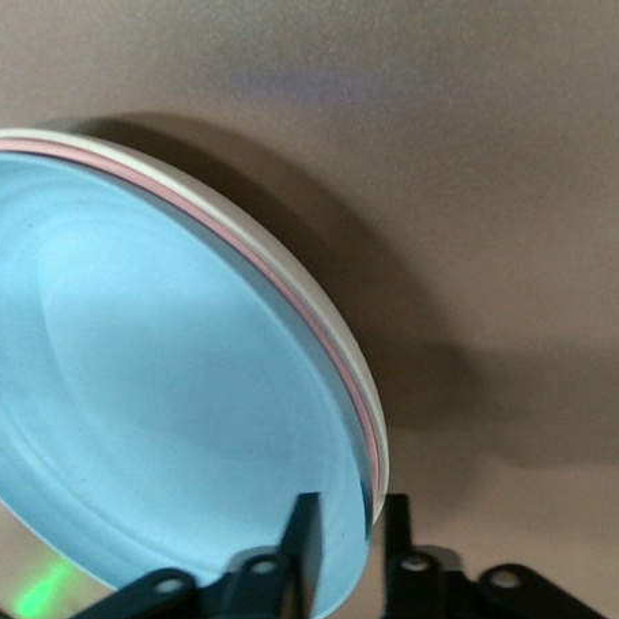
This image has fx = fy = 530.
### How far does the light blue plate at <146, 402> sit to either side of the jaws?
Left: 3.4 inches

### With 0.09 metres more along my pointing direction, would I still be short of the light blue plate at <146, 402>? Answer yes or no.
No

